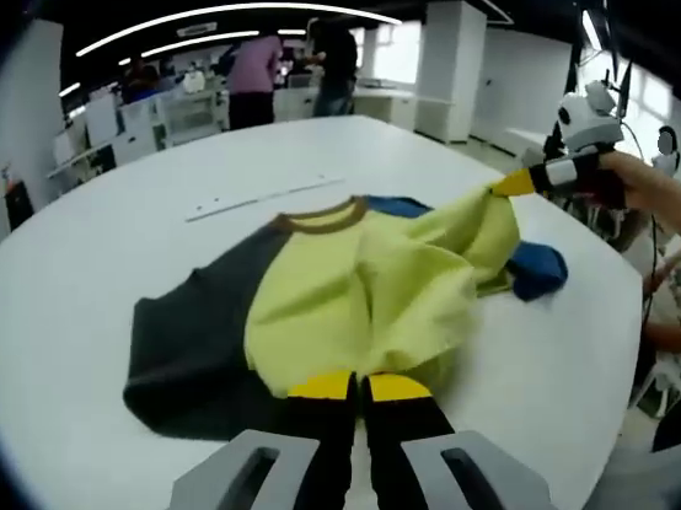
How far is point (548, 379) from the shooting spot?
0.17 m

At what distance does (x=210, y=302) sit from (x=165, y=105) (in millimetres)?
2131

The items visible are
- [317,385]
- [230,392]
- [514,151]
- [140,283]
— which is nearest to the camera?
[317,385]

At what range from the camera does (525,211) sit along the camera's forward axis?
0.43m

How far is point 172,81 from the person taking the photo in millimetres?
2282

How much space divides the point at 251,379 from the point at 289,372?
3.2 centimetres

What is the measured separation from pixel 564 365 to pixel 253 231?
0.41m

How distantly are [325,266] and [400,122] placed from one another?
9.629 feet

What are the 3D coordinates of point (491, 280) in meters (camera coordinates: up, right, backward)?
(-0.029, 0.175, -0.267)

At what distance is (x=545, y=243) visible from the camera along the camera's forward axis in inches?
13.61

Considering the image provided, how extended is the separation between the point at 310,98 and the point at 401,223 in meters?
2.26

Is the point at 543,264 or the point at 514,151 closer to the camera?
the point at 543,264

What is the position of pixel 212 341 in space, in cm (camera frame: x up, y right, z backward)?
(-7.3, -11.3, -19.9)

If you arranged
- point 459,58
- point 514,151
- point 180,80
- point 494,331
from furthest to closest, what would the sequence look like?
point 514,151 → point 459,58 → point 180,80 → point 494,331

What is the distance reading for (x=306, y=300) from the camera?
0.24m

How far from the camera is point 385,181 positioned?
477 millimetres

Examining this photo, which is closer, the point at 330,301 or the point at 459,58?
the point at 330,301

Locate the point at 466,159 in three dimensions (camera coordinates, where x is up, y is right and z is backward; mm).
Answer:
(282, 361, -658)

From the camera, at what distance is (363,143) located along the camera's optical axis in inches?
26.67

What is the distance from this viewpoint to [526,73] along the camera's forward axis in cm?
274.3

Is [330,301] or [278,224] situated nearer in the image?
[330,301]

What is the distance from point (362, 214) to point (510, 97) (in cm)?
490.9

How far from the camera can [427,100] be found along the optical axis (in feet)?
9.59
